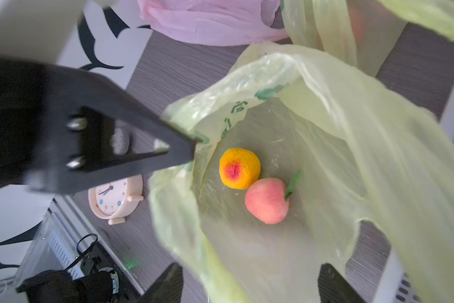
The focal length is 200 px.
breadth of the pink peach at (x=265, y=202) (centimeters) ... 5.8
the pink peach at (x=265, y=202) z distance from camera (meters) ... 0.287
